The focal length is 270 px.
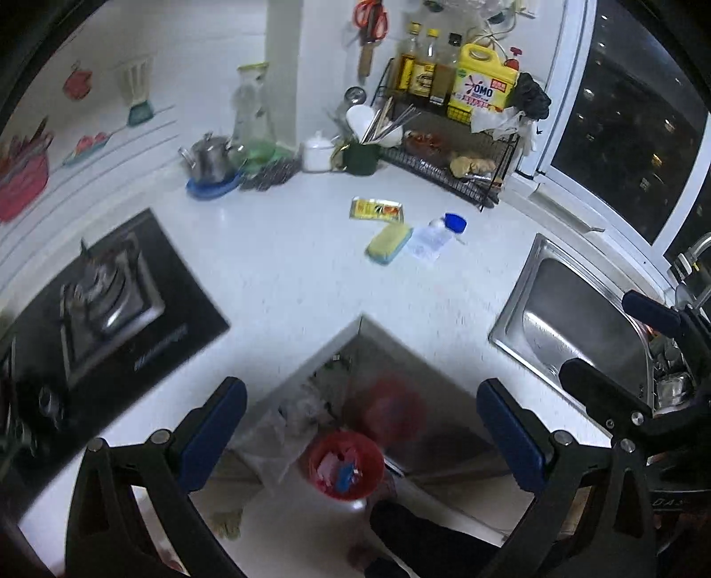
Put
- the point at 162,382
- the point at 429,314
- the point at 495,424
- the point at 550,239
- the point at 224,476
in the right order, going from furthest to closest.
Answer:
the point at 550,239
the point at 224,476
the point at 429,314
the point at 162,382
the point at 495,424

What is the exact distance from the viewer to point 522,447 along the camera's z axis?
2.42 inches

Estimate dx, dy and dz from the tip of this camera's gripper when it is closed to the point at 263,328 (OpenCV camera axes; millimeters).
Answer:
(-112, 0, 175)

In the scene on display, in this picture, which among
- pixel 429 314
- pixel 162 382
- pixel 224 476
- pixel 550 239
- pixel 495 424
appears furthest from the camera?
pixel 550 239

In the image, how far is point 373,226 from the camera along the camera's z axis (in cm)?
45.6

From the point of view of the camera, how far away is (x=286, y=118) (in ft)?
1.696

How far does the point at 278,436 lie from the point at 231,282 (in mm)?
601

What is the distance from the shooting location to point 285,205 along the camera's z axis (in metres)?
0.471

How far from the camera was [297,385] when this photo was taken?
30.3 cm

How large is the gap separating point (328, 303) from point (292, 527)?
0.874 metres

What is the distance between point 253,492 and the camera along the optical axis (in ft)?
2.077

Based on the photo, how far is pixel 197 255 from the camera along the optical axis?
0.366m

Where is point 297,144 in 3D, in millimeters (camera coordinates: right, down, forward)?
(-141, -360, 552)

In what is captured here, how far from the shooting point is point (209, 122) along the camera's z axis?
0.460 meters

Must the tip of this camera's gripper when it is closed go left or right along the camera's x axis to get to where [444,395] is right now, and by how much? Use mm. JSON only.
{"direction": "right", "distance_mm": 108}

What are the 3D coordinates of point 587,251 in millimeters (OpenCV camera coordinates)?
(584, -120, 497)

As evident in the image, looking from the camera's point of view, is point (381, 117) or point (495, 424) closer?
point (495, 424)

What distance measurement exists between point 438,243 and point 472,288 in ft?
0.328

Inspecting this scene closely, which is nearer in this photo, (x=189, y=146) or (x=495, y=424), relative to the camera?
(x=495, y=424)

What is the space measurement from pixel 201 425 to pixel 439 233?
0.467 meters

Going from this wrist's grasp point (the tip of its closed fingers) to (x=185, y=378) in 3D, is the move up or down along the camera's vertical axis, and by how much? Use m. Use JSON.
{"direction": "down", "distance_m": 0.054}

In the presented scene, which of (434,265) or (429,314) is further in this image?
(434,265)

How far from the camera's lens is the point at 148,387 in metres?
0.228

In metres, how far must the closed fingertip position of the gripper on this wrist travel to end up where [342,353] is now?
0.340

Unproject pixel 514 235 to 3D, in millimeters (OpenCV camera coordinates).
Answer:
(343, -138, 511)

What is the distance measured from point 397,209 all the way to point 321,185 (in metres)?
0.169

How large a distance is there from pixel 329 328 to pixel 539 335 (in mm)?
553
